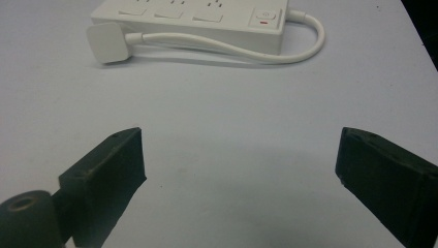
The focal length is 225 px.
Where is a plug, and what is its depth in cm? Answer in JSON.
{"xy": [105, 43], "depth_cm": 21.9}
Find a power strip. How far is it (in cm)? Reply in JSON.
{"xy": [202, 20], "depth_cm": 22.8}
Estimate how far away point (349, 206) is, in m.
0.138
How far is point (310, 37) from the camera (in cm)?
24.1
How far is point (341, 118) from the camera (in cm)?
17.7
